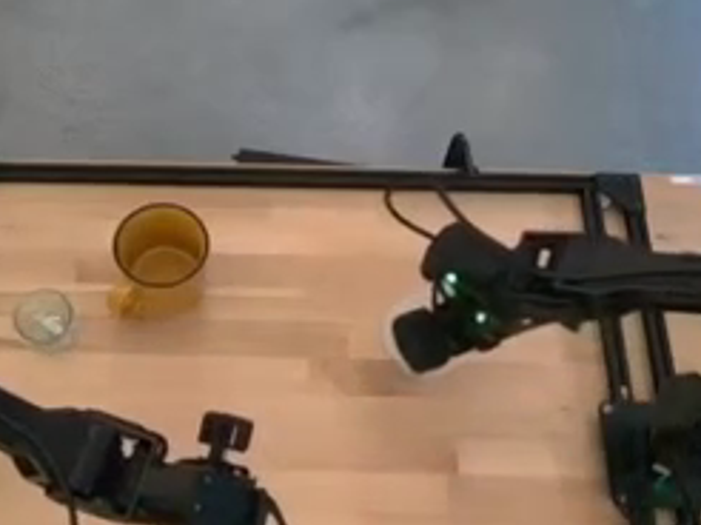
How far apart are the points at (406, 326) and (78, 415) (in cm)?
36.3
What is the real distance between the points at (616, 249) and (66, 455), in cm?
49.7
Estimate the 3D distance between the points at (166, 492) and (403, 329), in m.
0.330
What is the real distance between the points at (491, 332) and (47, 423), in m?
0.451
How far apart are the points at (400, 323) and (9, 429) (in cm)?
41.8
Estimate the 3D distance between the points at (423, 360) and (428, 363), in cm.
0.9
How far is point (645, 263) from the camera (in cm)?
76.5
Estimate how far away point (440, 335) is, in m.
0.938
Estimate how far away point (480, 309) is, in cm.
91.0
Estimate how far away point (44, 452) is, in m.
0.723
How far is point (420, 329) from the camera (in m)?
0.933
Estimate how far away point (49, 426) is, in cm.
73.0
